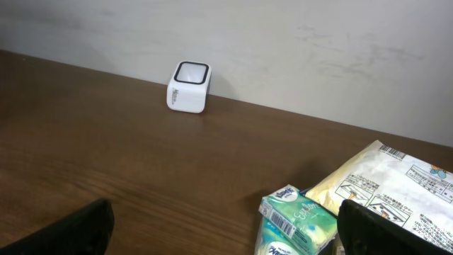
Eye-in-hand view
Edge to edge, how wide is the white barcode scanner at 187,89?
3.5 in.
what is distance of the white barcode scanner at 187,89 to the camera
20.7 in.
